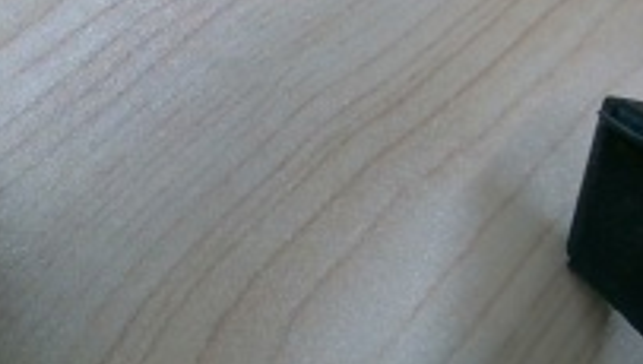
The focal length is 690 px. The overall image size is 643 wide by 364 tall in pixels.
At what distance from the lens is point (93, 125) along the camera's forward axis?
97mm

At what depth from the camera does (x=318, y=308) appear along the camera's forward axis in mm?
95

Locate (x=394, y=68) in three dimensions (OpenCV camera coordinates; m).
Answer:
(0.011, -0.018, 0.109)

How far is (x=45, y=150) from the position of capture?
0.310ft

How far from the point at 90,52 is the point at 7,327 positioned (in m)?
0.042

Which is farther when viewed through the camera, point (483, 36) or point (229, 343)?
point (483, 36)

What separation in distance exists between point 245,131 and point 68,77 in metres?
0.028

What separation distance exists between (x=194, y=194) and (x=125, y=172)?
11 mm

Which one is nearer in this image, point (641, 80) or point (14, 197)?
point (14, 197)

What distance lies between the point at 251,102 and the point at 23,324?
45 millimetres

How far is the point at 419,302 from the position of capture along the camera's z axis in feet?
0.321

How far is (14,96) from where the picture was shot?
9.6 cm

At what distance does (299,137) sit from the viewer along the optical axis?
0.337 ft

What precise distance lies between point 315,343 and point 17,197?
0.149 feet

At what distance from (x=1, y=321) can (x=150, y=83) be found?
0.040 m

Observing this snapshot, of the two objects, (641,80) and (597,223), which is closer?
(597,223)

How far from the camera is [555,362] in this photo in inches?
3.90

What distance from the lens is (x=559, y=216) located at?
106mm

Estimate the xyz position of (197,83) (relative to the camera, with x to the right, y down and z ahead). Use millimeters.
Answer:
(-19, -15, 102)

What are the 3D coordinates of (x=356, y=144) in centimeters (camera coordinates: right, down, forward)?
(0.5, -0.6, 10.4)

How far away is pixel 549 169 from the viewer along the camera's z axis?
0.109 meters
